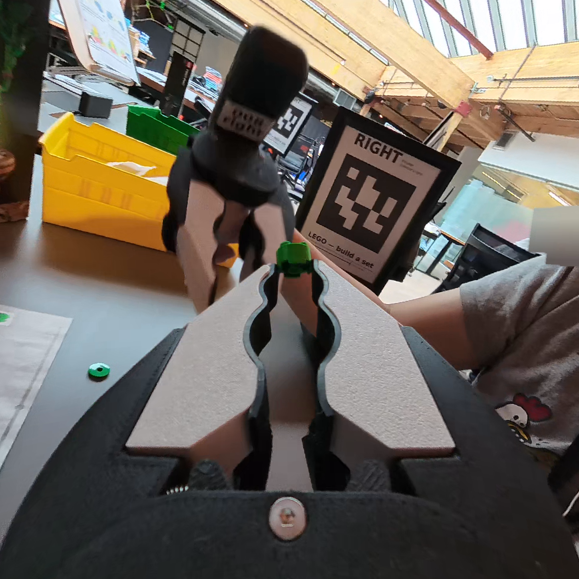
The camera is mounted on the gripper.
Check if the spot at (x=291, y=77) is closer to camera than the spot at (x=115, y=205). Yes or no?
Yes

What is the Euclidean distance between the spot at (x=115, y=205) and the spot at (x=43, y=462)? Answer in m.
In the real scene, the spot at (x=115, y=205) and the spot at (x=43, y=462) are separated by 0.329 m, point to point.

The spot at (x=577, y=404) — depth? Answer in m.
The spot at (x=577, y=404) is at a depth of 0.305 m.

